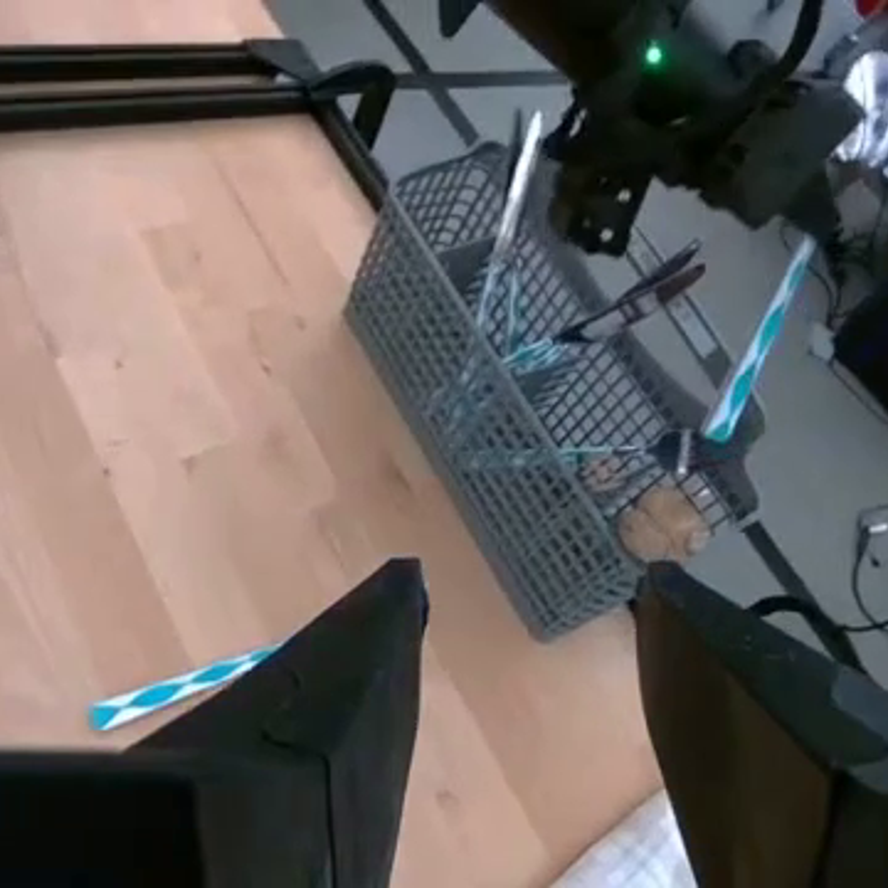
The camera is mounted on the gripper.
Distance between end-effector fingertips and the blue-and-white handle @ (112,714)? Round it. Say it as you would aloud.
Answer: Sixteen inches
